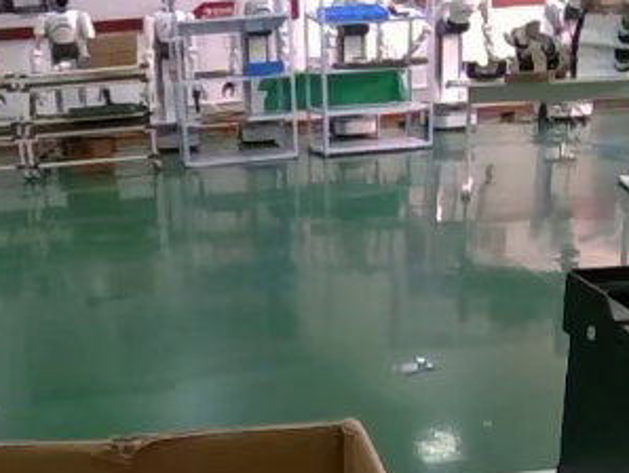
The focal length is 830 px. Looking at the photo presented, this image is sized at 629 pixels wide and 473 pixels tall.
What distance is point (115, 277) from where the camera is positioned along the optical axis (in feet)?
12.966

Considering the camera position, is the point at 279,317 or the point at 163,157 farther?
the point at 163,157

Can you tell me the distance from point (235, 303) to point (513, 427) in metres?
1.405

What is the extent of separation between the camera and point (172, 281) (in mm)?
3873

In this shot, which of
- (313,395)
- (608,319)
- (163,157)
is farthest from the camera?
(163,157)

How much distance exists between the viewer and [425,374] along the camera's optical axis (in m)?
2.910

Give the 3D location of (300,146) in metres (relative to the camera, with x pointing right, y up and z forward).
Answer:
(-0.127, 0.700, 6.731)

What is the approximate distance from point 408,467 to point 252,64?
448.3 centimetres

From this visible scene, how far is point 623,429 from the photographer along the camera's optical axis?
0.543 meters

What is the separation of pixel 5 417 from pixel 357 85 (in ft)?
13.726

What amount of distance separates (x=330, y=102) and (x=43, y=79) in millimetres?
2083

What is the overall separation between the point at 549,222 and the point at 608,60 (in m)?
0.870

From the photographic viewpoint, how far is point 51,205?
17.682 ft

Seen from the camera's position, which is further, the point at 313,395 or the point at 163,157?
the point at 163,157

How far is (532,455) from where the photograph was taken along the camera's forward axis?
241.0 cm

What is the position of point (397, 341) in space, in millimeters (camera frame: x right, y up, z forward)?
(305, -397, 3199)

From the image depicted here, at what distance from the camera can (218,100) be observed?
6.613 metres

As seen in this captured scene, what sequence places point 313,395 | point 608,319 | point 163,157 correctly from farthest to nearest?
point 163,157, point 313,395, point 608,319

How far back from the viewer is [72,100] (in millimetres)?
6324

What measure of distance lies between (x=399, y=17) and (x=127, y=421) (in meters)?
4.431

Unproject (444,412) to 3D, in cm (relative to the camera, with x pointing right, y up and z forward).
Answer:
(39.9, -55.4, 265.5)

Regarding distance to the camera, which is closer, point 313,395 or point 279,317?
point 313,395

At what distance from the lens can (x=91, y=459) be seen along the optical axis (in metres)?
0.375
